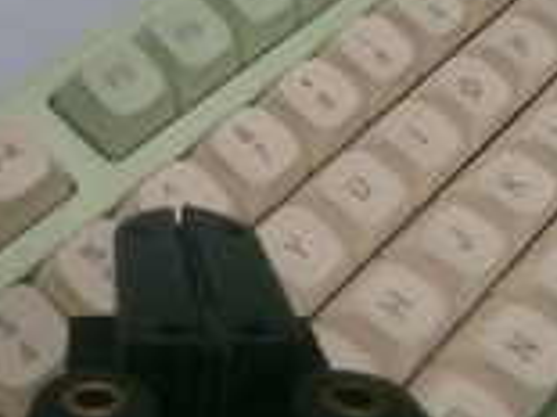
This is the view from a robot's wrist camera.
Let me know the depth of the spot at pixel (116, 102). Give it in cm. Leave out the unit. 14
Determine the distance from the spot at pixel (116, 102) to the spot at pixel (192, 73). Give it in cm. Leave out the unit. 2
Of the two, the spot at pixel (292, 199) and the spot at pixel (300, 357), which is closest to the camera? spot at pixel (300, 357)
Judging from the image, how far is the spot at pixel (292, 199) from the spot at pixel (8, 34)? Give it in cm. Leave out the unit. 10
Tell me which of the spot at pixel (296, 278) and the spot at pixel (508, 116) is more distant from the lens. spot at pixel (508, 116)
